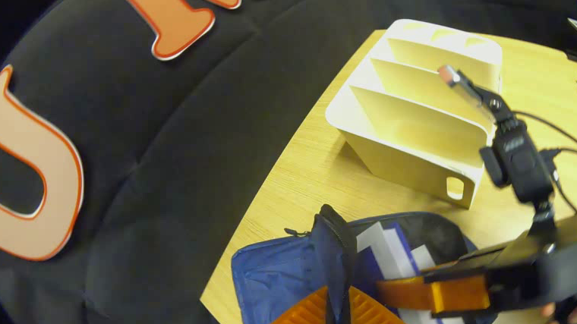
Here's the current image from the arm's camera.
Prompt: how far away is the cream bookshelf at x=422, y=111 from the camera in this shot
In centimeters, please. Leave out the unit.
Response: 33.1

Prompt: how far away is the wooden table at x=307, y=179 from the camera in this shot
In centimeters, please. Leave out the unit.
Response: 55.7

Prompt: how far away is the surface at x=190, y=225 from the camera in this shot
In centimeters, please. Leave out the unit.
Response: 47.7

Prompt: how far away is the surface at x=226, y=165 from the camera in this shot
In centimeters, please. Leave out the unit.
Response: 51.3

Prompt: how far away is the surface at x=260, y=215 from the camera in this shot
In centimeters, please. Leave out the unit.
Response: 58.0

Prompt: how far away is the surface at x=152, y=315 from the camera in this shot
In centimeters, please. Leave out the unit.
Response: 39.0

Prompt: How far is the surface at x=178, y=298 from where the picture was taken? In centimeters, please. Leave out the unit.
Response: 47.5

Prompt: 90 centimetres: is the surface at x=294, y=143 farther than that from the camera? Reply YES or NO.
Response: NO

